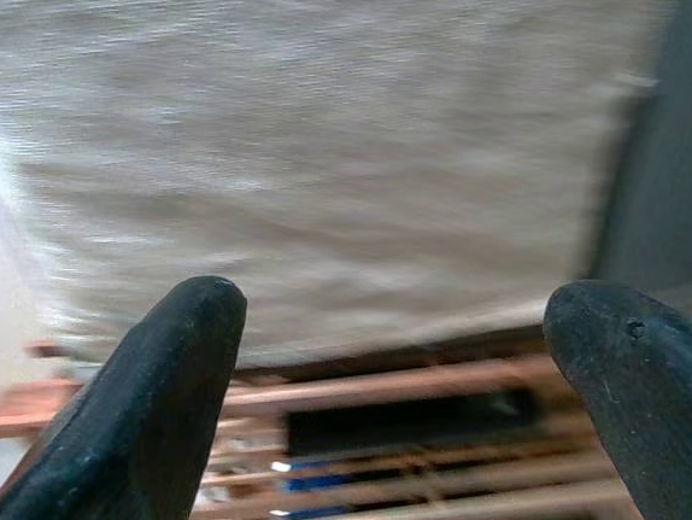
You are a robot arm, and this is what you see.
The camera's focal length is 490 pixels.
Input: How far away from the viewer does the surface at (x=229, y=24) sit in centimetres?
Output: Around 19.3 centimeters.
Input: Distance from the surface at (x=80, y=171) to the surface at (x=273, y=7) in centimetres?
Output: I get 12.2 centimeters.
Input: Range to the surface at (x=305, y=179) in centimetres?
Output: Approximately 22.5 centimeters.
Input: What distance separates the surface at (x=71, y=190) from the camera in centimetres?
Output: Estimated at 24.1 centimeters.
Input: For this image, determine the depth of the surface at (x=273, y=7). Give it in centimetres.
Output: Roughly 19.0 centimeters from the viewpoint.
